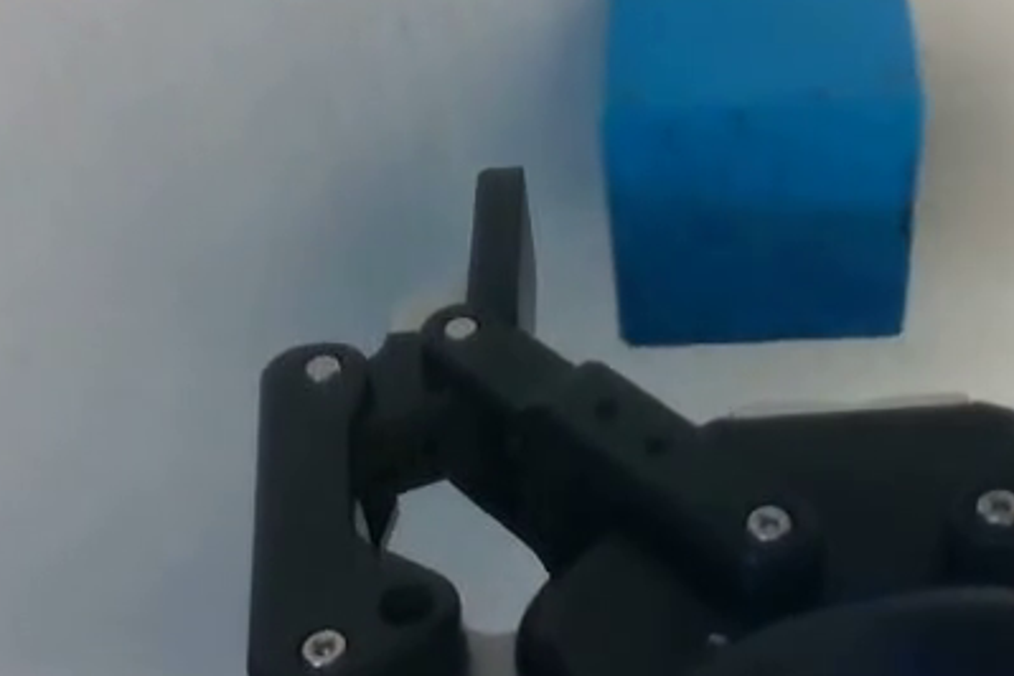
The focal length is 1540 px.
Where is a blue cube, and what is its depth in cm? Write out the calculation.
Location: (766, 108)
Edge pixels: (604, 147), (921, 132)
Apparent size = √((921 − 604)² + (147 − 132)²) = 317 px
Real size ≈ 4.8 cm
Depth = focal length × real size / apparent size = 1540 × 4.8 / 317 = 23.3 cm
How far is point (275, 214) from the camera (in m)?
0.315
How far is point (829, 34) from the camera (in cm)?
24.3
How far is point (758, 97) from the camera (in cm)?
23.3
